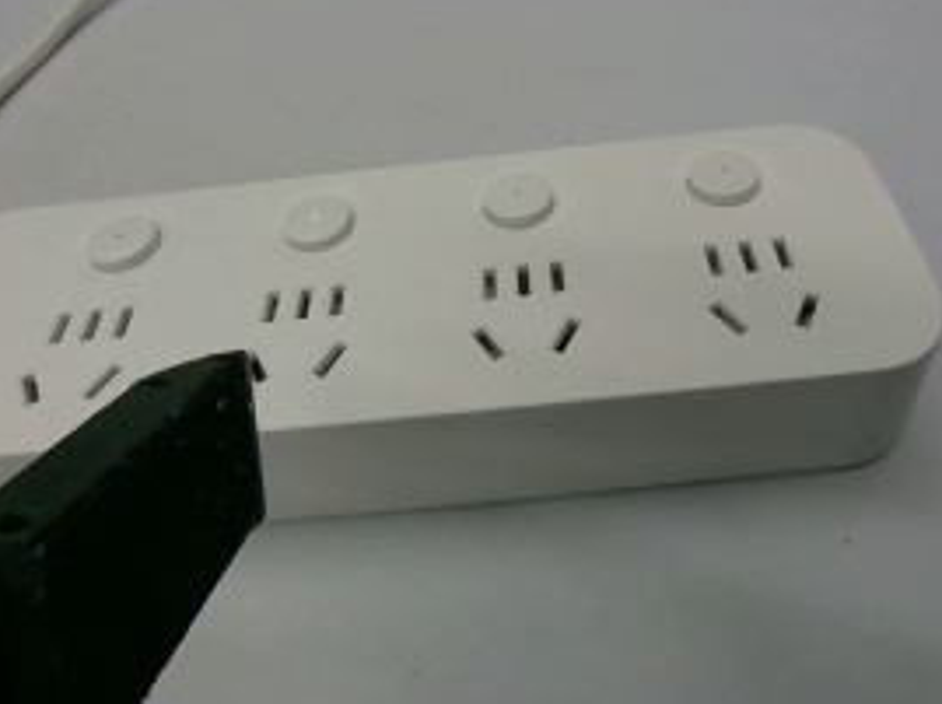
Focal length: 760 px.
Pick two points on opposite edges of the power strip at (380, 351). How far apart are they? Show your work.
True size: about 7.1 cm
Edge pixels: (362, 173), (396, 504)
Apparent size = sqrt((396 - 362)^2 + (504 - 173)^2) = 333 px
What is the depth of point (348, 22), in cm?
27.0
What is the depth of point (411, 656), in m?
0.131
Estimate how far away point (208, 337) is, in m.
0.141
